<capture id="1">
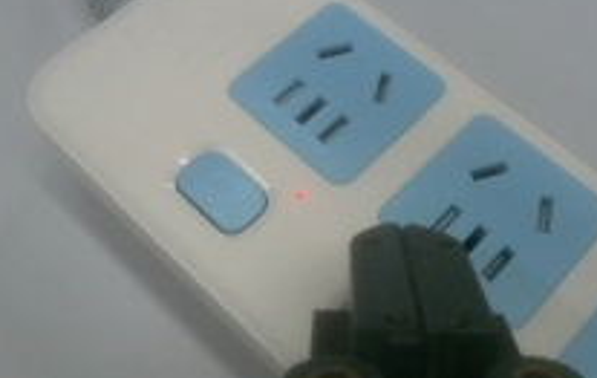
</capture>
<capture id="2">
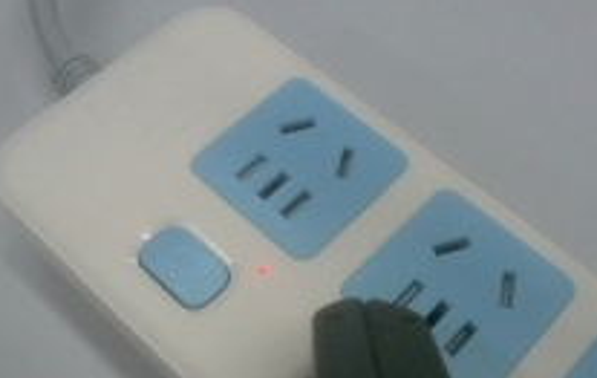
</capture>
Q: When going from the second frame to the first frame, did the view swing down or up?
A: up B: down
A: B
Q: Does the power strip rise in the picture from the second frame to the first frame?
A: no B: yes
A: B
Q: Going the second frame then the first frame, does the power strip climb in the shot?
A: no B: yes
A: B
